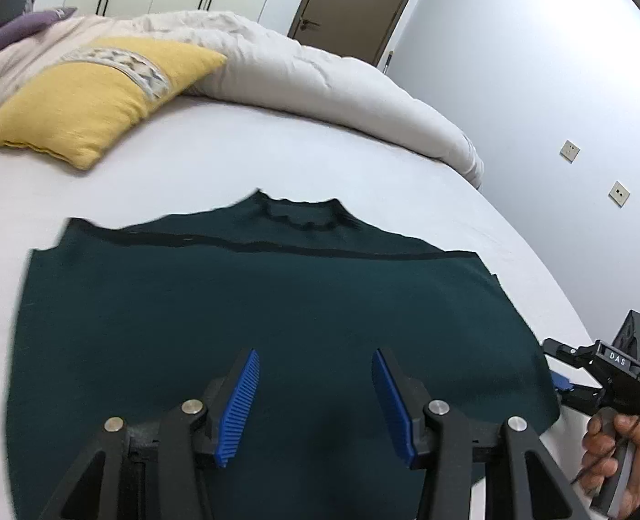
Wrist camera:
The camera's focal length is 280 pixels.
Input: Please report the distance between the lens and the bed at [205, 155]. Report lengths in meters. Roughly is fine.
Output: 0.33
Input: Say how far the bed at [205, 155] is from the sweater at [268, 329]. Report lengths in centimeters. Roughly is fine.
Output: 27
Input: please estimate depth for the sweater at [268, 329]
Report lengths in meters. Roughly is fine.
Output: 0.18
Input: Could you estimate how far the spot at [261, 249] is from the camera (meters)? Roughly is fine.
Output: 0.23
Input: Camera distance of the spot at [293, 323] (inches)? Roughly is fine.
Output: 7
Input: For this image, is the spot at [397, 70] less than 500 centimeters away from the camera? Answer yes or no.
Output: yes
